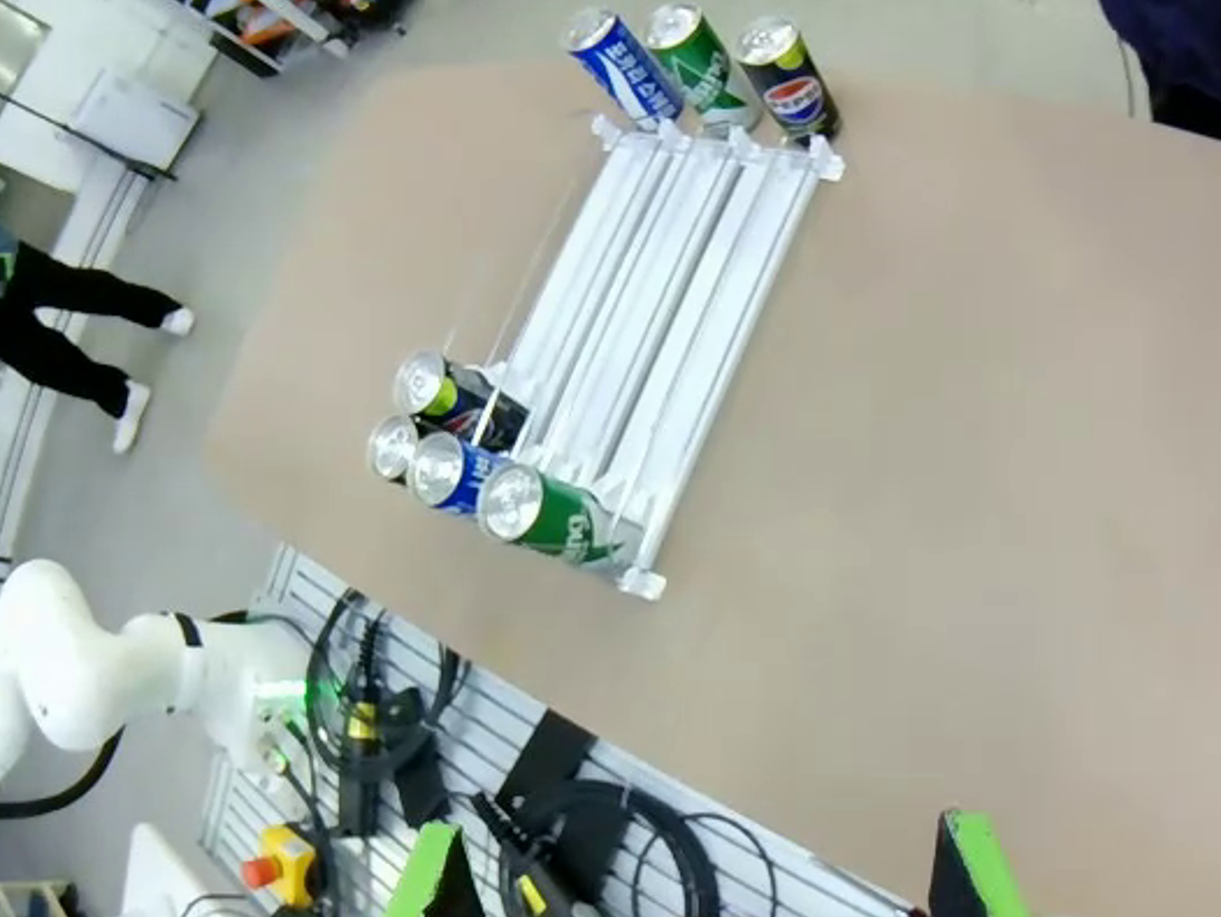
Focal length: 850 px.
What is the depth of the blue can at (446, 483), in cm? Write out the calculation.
Actual size ≈ 4.7 cm
Edge pixels: (436, 506), (464, 442)
Size in pixels = √((464 - 436)² + (506 - 442)²) = 70 px
Depth = focal length × actual size / size in pixels = 850 × 4.7 / 70 = 57.1 cm
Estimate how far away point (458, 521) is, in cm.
72.8
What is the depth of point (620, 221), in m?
0.69
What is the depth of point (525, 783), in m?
0.81
